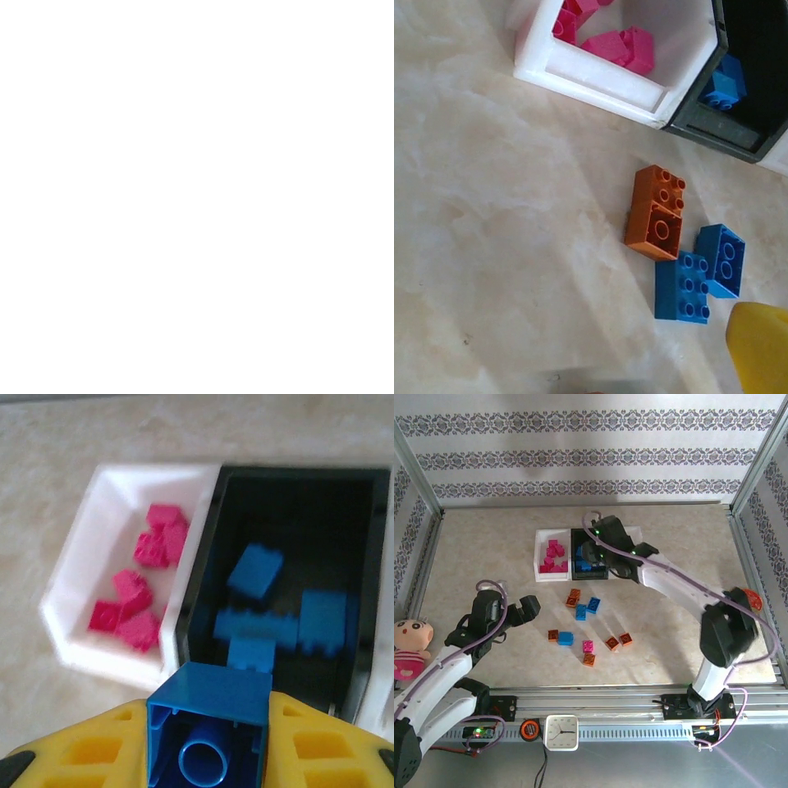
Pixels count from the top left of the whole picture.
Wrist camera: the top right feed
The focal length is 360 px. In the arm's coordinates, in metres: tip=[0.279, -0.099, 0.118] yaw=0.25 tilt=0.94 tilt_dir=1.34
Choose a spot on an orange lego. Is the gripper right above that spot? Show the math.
Orange lego: at (657, 211)
Spot straight below the gripper: (434, 316)
Offset right in the image ~ 0.140 m
Offset up in the image ~ 0.070 m
Image right, in the arm's axes = (cos(yaw), sin(yaw)) = (cos(0.25), sin(0.25)) = (0.969, 0.247)
Image up, in the arm's axes = (-sin(yaw), cos(yaw)) = (-0.247, 0.969)
Move = offset right * image right + offset up * image up = 0.140 * (0.969, 0.247) + 0.070 * (-0.247, 0.969) = (0.118, 0.102) m
Goal = tip + move = (0.279, -0.099) + (0.118, 0.102) = (0.397, 0.003) m
Distance to move = sqrt(0.118**2 + 0.102**2) = 0.156 m
Lined up (within 0.02 m)? 0.156 >= 0.02, so no
